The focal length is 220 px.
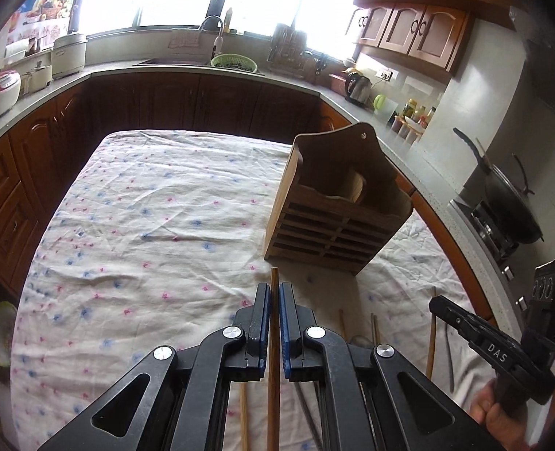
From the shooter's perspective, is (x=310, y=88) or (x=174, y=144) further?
(x=310, y=88)

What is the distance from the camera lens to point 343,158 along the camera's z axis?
0.831ft

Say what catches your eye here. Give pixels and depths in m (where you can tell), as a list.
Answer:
- sink (195, 64)
- cloth-covered table (137, 219): 0.266 m
- dark wooden chopstick (274, 376)
- wooden utensil holder (334, 219): 0.240 m
- stove (486, 224)

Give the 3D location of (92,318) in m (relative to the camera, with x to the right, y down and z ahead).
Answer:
(-0.192, 0.095, 0.159)

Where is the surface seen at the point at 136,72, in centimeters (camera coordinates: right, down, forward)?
(-77.7, -86.7, 85.1)

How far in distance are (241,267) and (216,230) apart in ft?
0.216

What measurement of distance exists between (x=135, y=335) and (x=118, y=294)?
0.169 ft

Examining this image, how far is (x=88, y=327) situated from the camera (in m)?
0.152

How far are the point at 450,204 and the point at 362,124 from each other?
1.873 ft

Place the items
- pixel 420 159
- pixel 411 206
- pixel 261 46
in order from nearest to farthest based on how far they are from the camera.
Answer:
1. pixel 411 206
2. pixel 420 159
3. pixel 261 46

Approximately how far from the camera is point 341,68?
154.3cm

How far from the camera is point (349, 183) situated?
246mm

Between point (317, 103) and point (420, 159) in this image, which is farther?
point (317, 103)

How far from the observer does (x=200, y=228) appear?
29.0 cm

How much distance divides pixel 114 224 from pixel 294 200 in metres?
0.240

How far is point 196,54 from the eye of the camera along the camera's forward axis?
1.254 m

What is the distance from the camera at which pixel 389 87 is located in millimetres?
1314

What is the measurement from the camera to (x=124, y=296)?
0.192m
